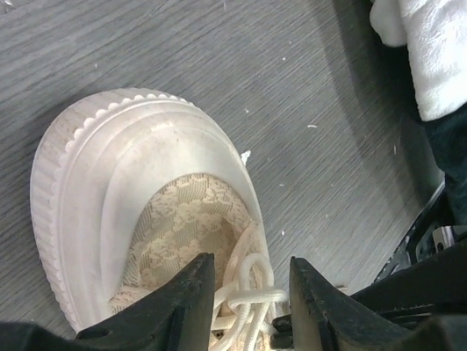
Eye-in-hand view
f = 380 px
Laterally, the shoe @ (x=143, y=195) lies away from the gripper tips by 4 cm to the left.
